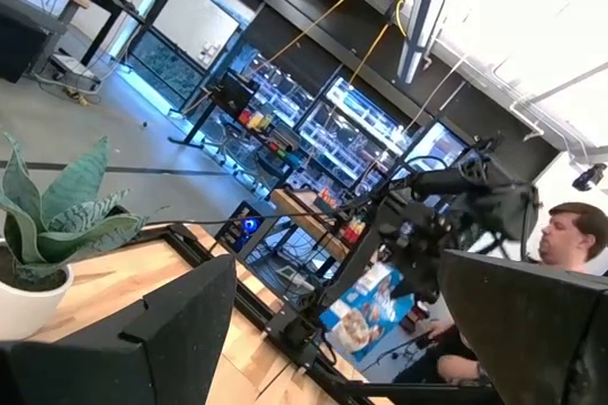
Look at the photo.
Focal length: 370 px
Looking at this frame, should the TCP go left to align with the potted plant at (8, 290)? yes
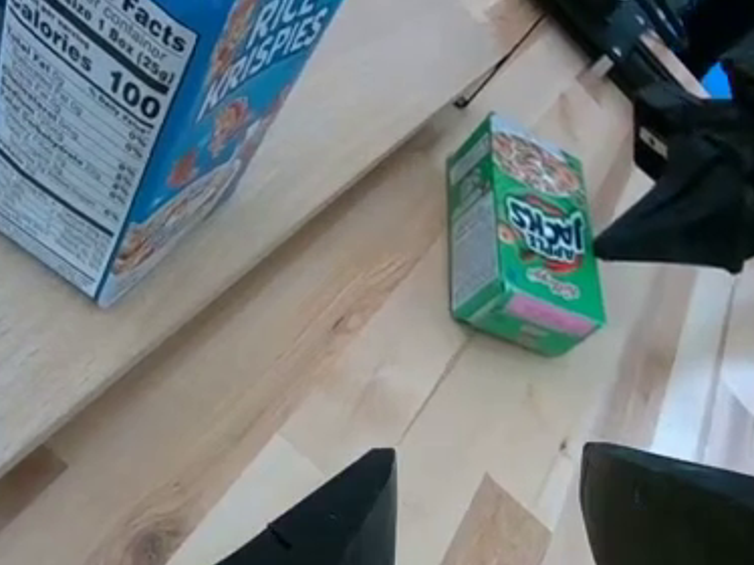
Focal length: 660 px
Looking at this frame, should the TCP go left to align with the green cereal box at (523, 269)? no
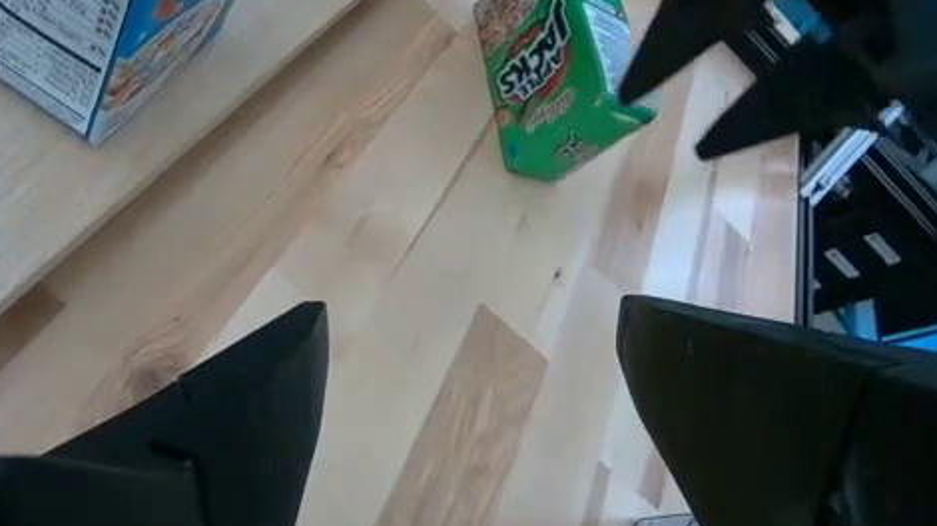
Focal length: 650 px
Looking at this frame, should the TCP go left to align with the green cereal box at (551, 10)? no
